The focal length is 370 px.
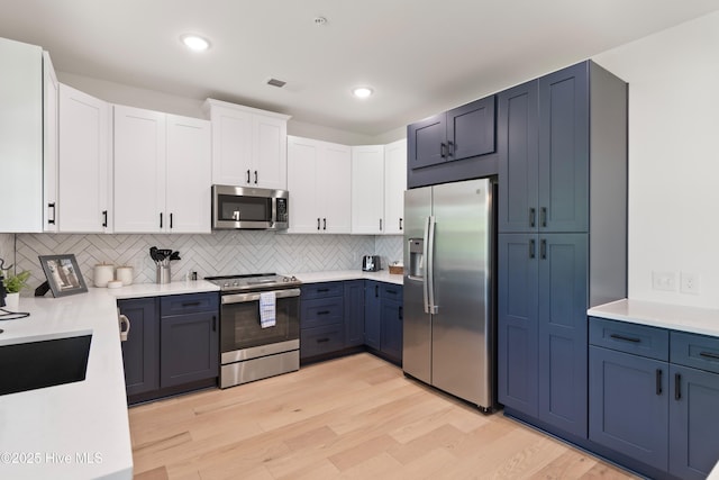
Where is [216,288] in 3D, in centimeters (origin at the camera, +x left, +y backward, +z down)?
(124, -322, 42)

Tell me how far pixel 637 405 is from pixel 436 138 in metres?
2.31

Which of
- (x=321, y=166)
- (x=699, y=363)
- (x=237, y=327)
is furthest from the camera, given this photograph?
(x=321, y=166)

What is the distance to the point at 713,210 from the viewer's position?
222 cm

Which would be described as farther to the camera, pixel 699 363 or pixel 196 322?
pixel 196 322

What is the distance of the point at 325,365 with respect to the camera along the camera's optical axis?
3871mm

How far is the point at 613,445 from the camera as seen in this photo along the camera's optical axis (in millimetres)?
2162

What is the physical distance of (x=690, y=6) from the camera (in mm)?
2148

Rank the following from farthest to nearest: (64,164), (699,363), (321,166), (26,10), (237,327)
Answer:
1. (321,166)
2. (237,327)
3. (64,164)
4. (26,10)
5. (699,363)

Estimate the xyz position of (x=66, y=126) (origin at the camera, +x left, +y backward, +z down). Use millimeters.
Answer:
(2100, -2662, -814)

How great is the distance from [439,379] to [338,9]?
111 inches

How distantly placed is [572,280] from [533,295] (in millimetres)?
290

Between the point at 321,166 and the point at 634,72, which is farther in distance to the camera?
the point at 321,166

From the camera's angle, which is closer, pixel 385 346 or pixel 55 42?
pixel 55 42

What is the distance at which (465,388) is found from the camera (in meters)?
2.92

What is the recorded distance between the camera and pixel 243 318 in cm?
338

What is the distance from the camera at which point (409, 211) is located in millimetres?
3430

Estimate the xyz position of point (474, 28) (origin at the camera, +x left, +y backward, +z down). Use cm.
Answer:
(-75, -240, -137)

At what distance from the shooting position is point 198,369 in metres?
3.17

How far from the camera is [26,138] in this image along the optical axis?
2055 mm

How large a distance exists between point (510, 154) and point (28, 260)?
12.5 ft

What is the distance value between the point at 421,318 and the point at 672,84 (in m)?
2.41

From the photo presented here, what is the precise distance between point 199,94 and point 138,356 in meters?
2.40
